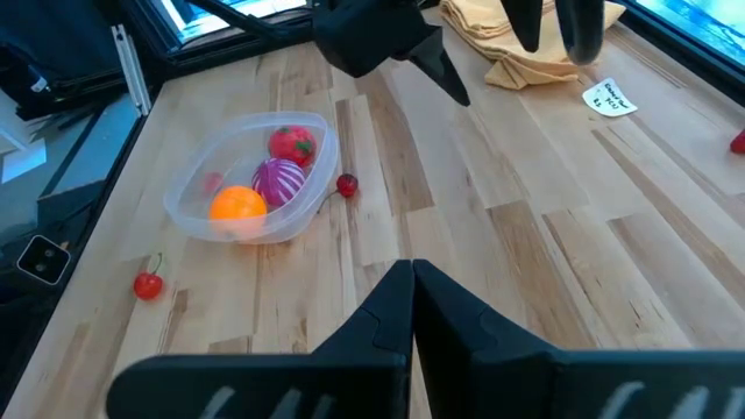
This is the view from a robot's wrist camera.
(1) If you packed items into a bag while scanning the picture left to right, would the white tag at (603,98) go in after the red toy at (148,281)?
Solution: yes
(2) To pass between the white tag at (603,98) and the red toy at (148,281) without going around either, which side of the red toy at (148,281) should the fingers skim past, right or left?
Solution: right
(3) To push the red fruit at (291,140) away from the gripper, which side of it should your hand go on, left or right, as seen from the camera?
Solution: right
